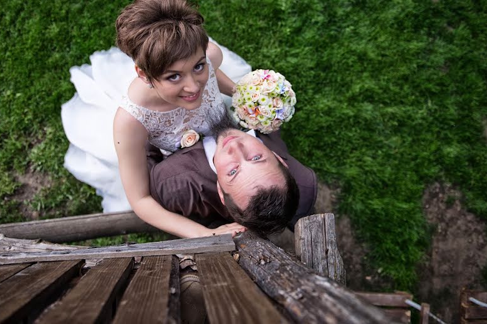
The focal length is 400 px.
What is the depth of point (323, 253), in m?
0.819
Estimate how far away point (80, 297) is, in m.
0.593
